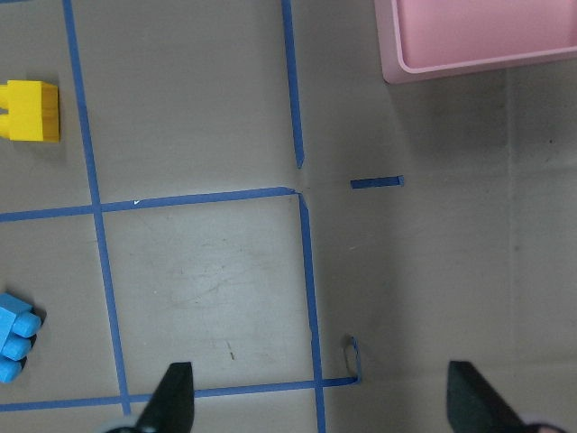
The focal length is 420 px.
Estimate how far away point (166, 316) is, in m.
0.503
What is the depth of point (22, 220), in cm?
49.0
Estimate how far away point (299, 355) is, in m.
0.508
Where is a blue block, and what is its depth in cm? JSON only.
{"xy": [13, 337], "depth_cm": 48.2}
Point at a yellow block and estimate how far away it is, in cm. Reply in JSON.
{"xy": [32, 109], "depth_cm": 44.3}
